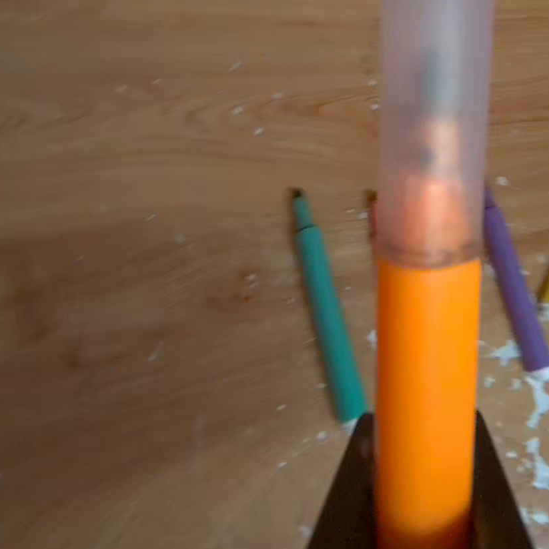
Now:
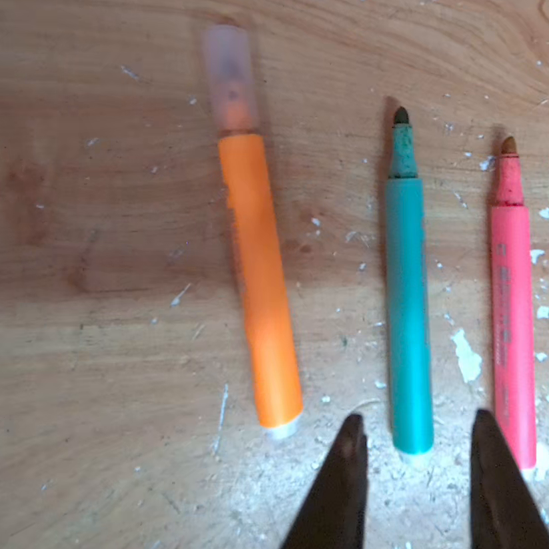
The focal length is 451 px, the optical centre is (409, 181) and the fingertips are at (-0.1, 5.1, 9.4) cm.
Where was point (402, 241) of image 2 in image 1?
[314, 270]
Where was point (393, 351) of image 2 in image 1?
[327, 355]
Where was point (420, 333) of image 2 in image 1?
[344, 336]
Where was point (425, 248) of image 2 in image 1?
[333, 275]
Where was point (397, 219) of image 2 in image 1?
[308, 257]
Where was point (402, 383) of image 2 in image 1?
[339, 379]
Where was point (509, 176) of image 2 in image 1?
[379, 214]
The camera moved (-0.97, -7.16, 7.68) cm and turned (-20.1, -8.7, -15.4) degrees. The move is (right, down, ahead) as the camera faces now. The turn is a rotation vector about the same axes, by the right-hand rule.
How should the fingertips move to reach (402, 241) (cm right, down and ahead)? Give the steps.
Same point in image 1: (314, 270)
Lens distortion: small
Without the rotation = (314, 270) rotated by (20.1, 8.7, 15.4) degrees = (385, 93)
Parallax in y = 93 - 241 = -148 px
Pixels from centre = 93 - 181 = -88 px
Depth = (focal length * move down - pixels from centre * move ahead) / parallax = (451 * (-7.16) - (-88) * 7.68) / (-148) = (-3229.16 - (-675.84)) / (-148) = -2553.32 / (-148) = 17.3 cm
Right of the camera ≈ -0.3 cm
Down from the camera ≈ 2.1 cm
Offset = (right, down, depth) - fingertips = (-0.3, 2.1, 17.3) - (-0.1, 5.1, 9.4) = (-0.2, -3.0, 7.9) cm
Between the fingers? no
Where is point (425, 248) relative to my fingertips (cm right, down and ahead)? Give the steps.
Same point in image 1: (333, 275)
Lens distortion: small
Without the rotation = (333, 275) rotated by (20.1, 8.7, 15.4) degrees = (402, 102)
Parallax in y = 102 - 248 = -146 px
Pixels from centre = 102 - 181 = -79 px
Depth = (focal length * move down - pixels from centre * move ahead) / parallax = (451 * (-7.16) - (-79) * 7.68) / (-146) = (-3229.16 - (-606.72)) / (-146) = -2622.44 / (-146) = 18.0 cm
Right of the camera ≈ 0.6 cm
Down from the camera ≈ 2.5 cm
Offset = (right, down, depth) - fingertips = (0.6, 2.5, 18.0) - (-0.1, 5.1, 9.4) = (0.7, -2.6, 8.6) cm
Between the fingers? no
